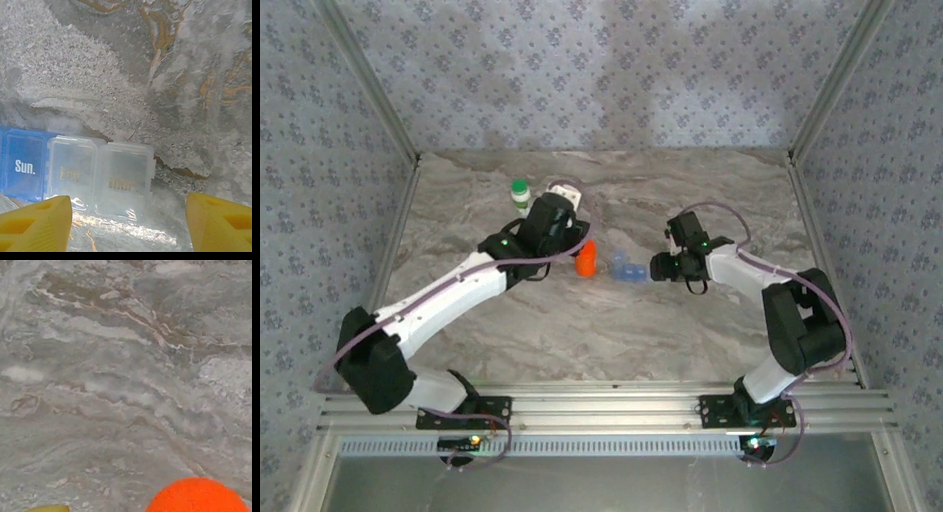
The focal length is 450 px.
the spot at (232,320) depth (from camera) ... 356 mm
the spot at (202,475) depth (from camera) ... 308 mm
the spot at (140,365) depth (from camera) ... 346 mm
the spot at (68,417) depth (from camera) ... 334 mm
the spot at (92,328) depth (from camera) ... 363 mm
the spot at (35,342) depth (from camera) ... 361 mm
